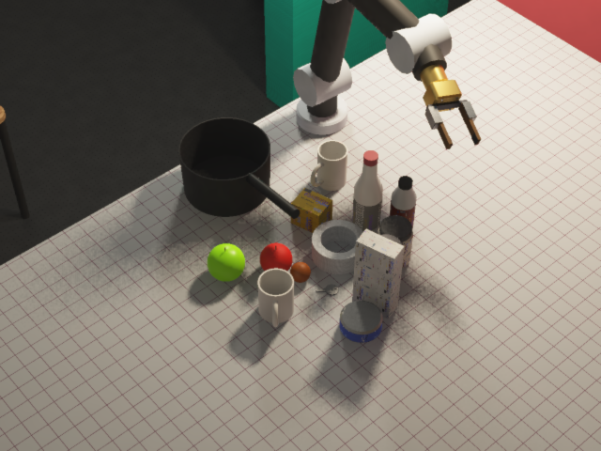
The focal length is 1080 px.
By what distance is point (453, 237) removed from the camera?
231.3cm

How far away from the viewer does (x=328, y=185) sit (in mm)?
2396

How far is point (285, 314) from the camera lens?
7.017 ft

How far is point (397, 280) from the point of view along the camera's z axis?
6.905 feet

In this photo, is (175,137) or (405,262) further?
(175,137)

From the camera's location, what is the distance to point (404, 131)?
8.342ft

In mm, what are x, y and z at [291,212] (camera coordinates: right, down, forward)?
(-18, -26, 2165)

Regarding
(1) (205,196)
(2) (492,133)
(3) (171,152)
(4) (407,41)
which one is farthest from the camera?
(3) (171,152)

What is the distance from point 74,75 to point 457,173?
2.127m

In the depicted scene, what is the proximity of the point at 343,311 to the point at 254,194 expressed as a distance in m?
0.363

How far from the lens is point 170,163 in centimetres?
379.7

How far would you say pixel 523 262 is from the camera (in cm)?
226.5

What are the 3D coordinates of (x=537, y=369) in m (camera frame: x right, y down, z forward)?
(0.459, 0.279, 2.079)

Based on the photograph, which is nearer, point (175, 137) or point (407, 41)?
point (407, 41)

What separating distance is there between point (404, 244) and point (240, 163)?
1.556 ft

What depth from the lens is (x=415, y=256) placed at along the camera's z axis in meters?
2.274

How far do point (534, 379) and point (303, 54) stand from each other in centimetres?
199.2
